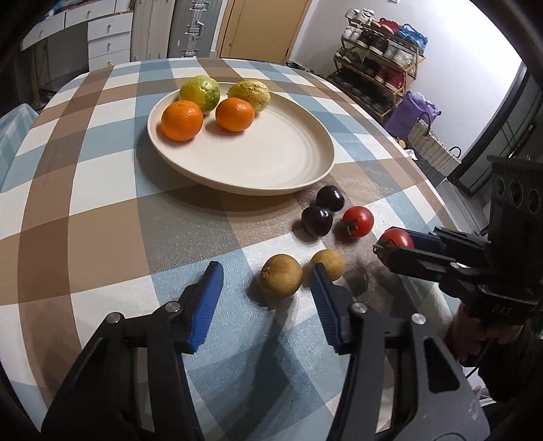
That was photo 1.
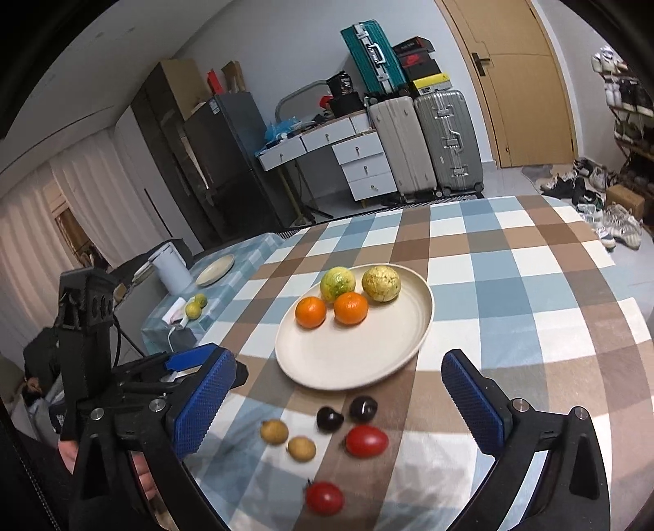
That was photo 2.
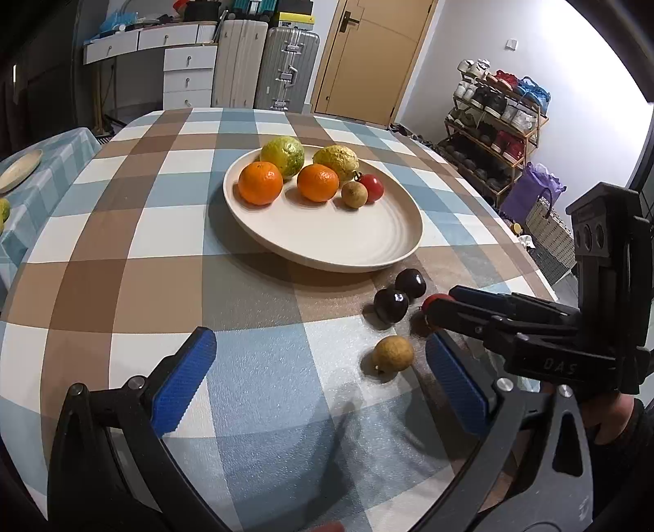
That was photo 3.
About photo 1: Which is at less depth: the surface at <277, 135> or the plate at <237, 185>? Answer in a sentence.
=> Weighing the surface at <277, 135> against the plate at <237, 185> for camera distance, the nearer is the plate at <237, 185>.
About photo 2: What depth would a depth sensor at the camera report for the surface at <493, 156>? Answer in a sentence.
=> The estimated depth of the surface at <493, 156> from the camera is 1.97 m.
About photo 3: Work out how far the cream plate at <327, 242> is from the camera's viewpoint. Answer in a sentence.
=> The depth at the cream plate at <327, 242> is 0.25 m.
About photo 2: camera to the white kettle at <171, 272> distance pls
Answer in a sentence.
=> Looking through the camera, the white kettle at <171, 272> is about 1.03 m away.
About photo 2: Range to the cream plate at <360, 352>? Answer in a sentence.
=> The image puts the cream plate at <360, 352> at a depth of 0.28 m.
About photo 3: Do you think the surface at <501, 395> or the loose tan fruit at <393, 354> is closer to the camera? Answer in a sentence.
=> Between the loose tan fruit at <393, 354> and the surface at <501, 395>, the nearer to the camera turns out to be the surface at <501, 395>.
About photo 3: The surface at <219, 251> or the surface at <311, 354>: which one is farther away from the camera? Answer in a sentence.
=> Between the surface at <219, 251> and the surface at <311, 354>, the one lying at greater depth is the surface at <219, 251>.
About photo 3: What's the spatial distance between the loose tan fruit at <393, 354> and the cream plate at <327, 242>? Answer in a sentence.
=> The segment joining the loose tan fruit at <393, 354> and the cream plate at <327, 242> has a length of 0.13 m.
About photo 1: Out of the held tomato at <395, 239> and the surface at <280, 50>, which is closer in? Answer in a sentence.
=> The nearer to the camera, of the held tomato at <395, 239> and the surface at <280, 50>, is the held tomato at <395, 239>.
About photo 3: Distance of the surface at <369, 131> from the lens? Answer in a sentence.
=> Relative to the camera, the surface at <369, 131> sits at a depth of 0.57 m.
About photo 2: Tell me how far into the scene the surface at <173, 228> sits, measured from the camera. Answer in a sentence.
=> The surface at <173, 228> appears at a camera distance of 2.98 m.
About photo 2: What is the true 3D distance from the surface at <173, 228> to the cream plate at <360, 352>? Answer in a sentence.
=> The estimated distance from the cream plate at <360, 352> to the surface at <173, 228> is 3.71 m.
